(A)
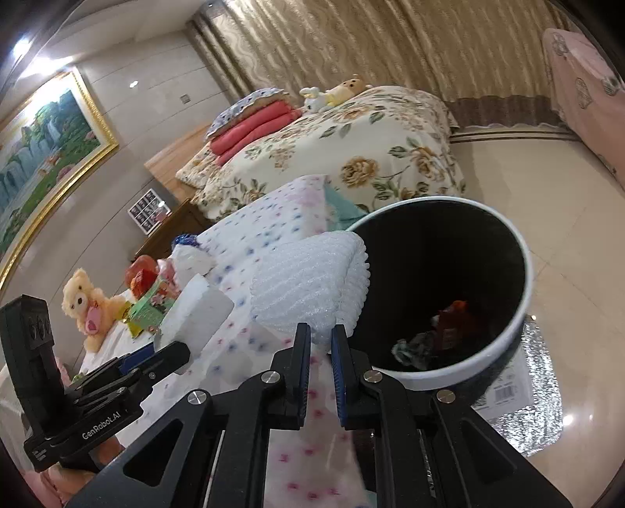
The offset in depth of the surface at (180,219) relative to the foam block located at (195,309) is 1151 millimeters.
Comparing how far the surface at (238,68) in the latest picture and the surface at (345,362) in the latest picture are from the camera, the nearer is the surface at (345,362) in the latest picture.
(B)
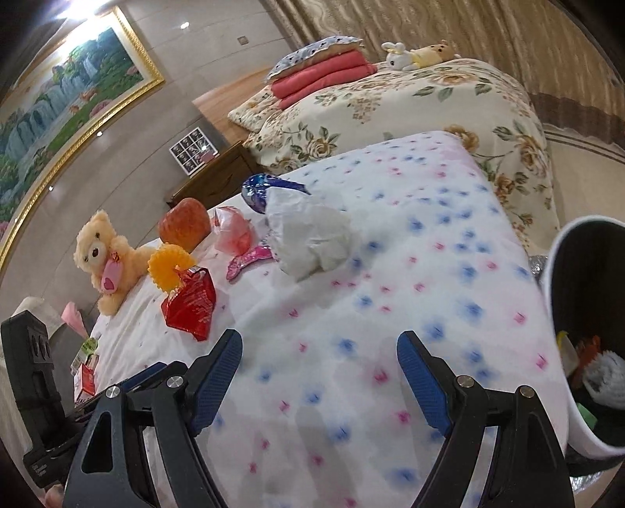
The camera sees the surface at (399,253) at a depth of 161 millimeters.
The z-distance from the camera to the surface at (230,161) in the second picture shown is 1197 millimeters.
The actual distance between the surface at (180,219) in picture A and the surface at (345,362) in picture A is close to 1537 millimeters.
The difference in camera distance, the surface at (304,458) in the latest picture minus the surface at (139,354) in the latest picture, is -138 millimeters.
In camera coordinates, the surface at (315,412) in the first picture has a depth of 134 millimeters.
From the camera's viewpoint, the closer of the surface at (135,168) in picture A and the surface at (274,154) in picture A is the surface at (274,154) in picture A.
